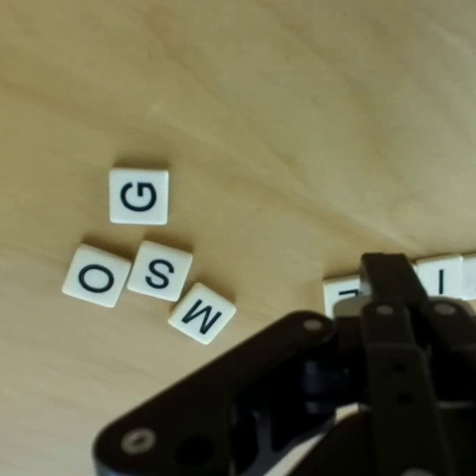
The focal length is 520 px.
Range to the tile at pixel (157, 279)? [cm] About 18.2 cm
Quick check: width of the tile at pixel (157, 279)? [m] About 0.019 m
